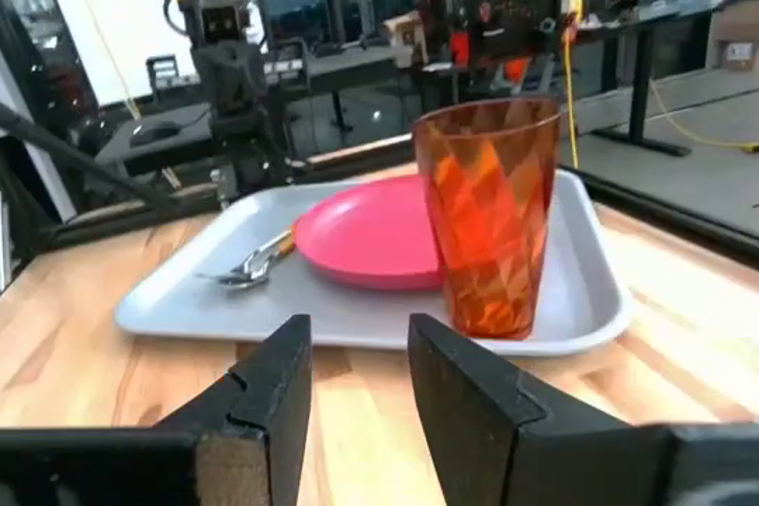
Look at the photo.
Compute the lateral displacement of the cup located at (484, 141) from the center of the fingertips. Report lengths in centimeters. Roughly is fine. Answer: Roughly 8 cm to the right for the cup located at (484, 141).
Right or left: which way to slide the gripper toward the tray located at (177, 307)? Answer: Pretty sure it's left.
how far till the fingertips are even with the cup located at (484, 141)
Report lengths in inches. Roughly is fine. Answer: 7 in or so.
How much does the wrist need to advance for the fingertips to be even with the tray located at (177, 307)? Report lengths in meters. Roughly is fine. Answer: 0.33 m more.
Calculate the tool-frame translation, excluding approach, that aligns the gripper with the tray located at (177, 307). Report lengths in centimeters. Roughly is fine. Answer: The alignment correction needed for the tray located at (177, 307) in the gripper's frame is 16 cm to the left and 16 cm down.
